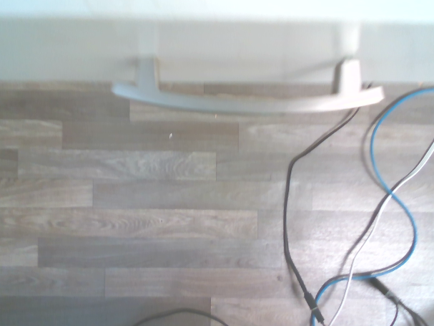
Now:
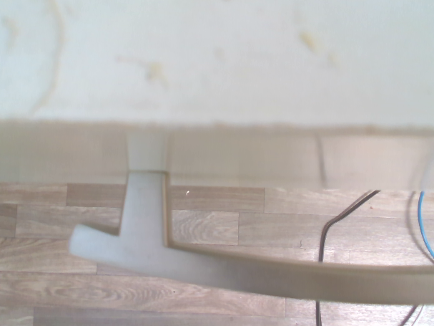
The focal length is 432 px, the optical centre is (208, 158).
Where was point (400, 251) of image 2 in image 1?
[355, 181]
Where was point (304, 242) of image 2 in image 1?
[273, 176]
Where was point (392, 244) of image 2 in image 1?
[348, 175]
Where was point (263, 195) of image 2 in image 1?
[237, 136]
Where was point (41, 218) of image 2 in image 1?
[40, 160]
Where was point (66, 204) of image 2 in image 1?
[62, 148]
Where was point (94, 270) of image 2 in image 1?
[90, 204]
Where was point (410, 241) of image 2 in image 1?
[363, 172]
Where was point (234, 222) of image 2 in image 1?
[213, 160]
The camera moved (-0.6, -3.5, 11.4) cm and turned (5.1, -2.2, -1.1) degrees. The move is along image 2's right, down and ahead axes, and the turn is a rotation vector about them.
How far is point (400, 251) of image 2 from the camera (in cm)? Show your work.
Same point in image 1: (355, 181)
Lens distortion: small
With the camera's turn undone = (355, 181) rotated by (-5.1, 2.2, 1.1) degrees = (374, 224)
Parallax in y = 224 - 251 = -27 px
Pixels from centre = 224 - 158 = 66 px
Depth = (focal length × move down - pixels from centre × move ahead) / parallax = (432 × (-3.5) - 66 × 11.4) / (-27) = (-1512 - 752.4) / (-27) = -2264.4 / (-27) = 83.9 cm
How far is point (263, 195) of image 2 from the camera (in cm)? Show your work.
Same point in image 1: (237, 136)
Lens distortion: small
With the camera's turn undone = (237, 136) rotated by (-5.1, 2.2, 1.1) degrees = (254, 175)
Parallax in y = 175 - 195 = -20 px
Pixels from centre = 175 - 158 = 17 px
Depth = (focal length × move down - pixels from centre × move ahead) / parallax = (432 × (-3.5) - 17 × 11.4) / (-20) = (-1512 - 193.8) / (-20) = -1705.8 / (-20) = 85.3 cm
